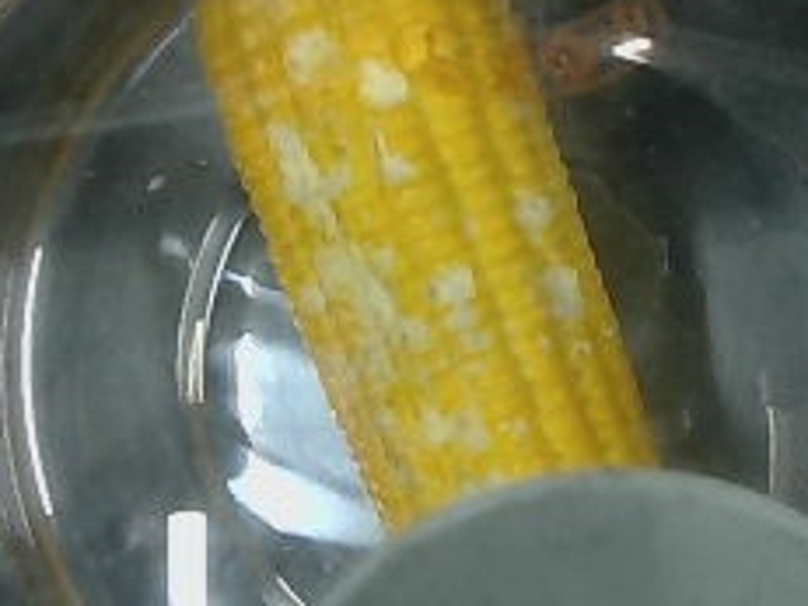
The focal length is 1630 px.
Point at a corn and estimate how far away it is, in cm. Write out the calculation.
Position in the image: (383, 103)
Edges: (274, 260), (560, 167)
Span in the image = √((560 - 274)² + (260 - 167)²) = 301 px
True span ≈ 4.5 cm
Depth = focal length · true span / span in the image = 1630 · 4.5 / 301 = 24.4 cm
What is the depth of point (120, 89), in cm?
24.2
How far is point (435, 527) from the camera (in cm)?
15.9
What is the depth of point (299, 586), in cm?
28.1
